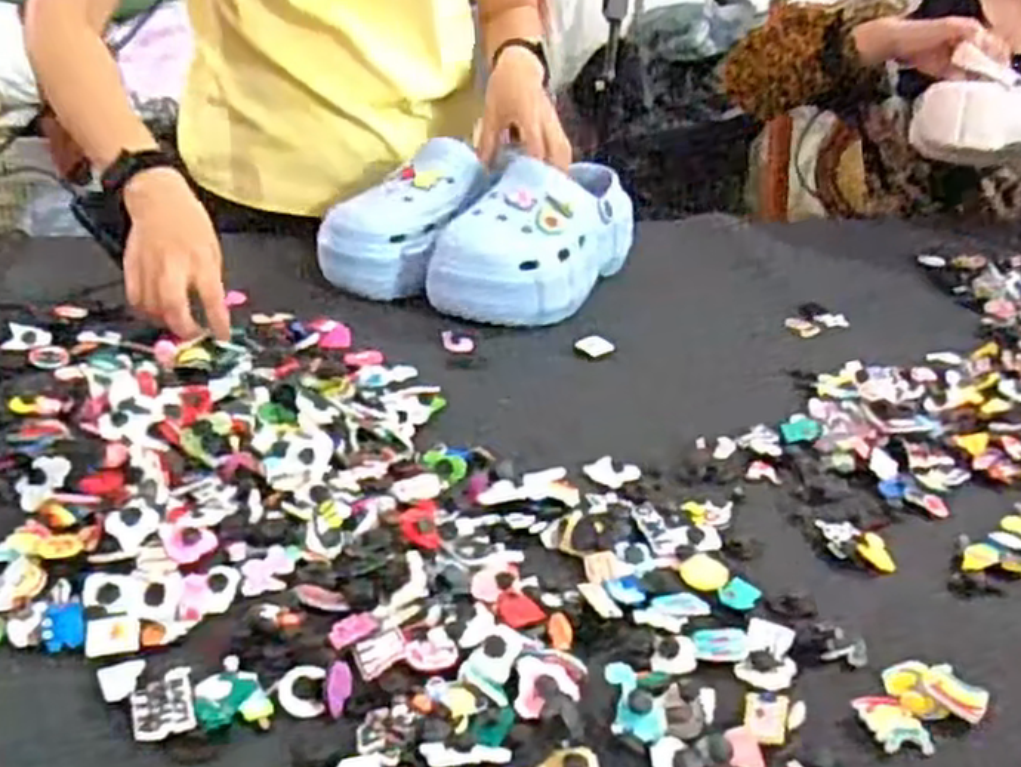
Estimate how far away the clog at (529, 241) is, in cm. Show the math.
Endpoints: (434, 242), (632, 241)
Physical size: about 17.8 cm
Apparent size = sqrt((632 - 434)^2 + (242 - 241)^2) = 198 px
Focal length: about 1060 px
Depth = focal length * physical size / apparent size = 1060 * 17.8 / 198 = 95.3 cm
